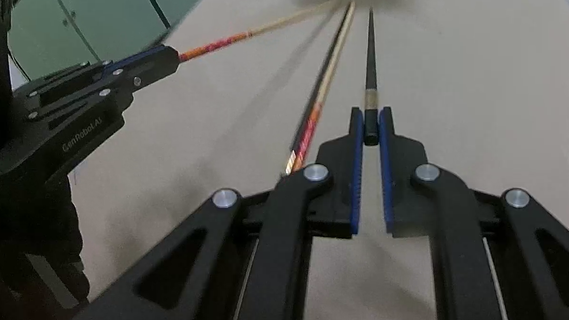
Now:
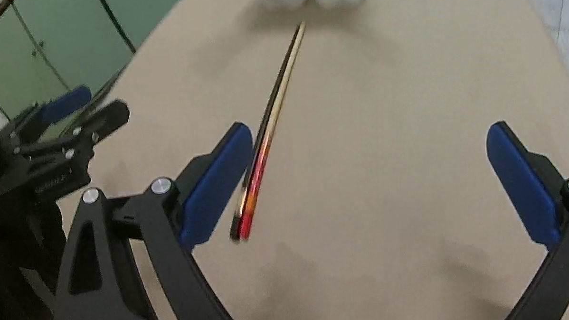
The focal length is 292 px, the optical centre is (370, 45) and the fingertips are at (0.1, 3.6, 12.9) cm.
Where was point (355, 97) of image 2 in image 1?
[404, 74]
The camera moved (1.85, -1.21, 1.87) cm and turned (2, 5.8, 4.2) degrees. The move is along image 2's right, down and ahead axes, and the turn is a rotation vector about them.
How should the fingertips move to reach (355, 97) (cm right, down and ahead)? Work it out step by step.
Match in image 1: (404, 74)
Lens distortion: small
Corrected for the turn = (404, 74) rotated by (-2, -5.8, -4.2) degrees = (377, 83)
Shift in x = 377 - 355 = 22 px
Pixels from centre = 377 - 370 = 7 px
Depth = (focal length * move right - pixels from centre * move ahead) / shift = (292 * 1.85 - 7 * 1.87) / 22 = (540.2 - 13.09) / 22 = 527.11 / 22 = 24.0 cm
Right of the camera = (x - centre x) * depth / focal length = (355 - 370) * 24.0 / 292 = -1.2 cm
Down from the camera = (y - centre y) * depth / focal length = (97 - 45) * 24.0 / 292 = 4.3 cm
From the fingertips = (right, down, depth) - fingertips = (-1.2, 4.3, 24.0) - (0.1, 3.6, 12.9) = (-1.3, 0.7, 11.1) cm
Is that point where the fingertips would close? no
